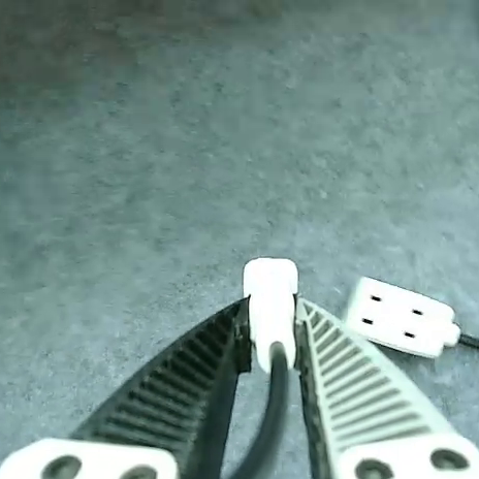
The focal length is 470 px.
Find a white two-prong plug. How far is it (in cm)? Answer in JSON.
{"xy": [270, 282], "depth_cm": 13.0}
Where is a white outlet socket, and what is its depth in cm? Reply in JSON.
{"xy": [402, 317], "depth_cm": 23.0}
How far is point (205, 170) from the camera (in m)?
0.261
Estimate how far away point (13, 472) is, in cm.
6.9
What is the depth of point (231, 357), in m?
0.110
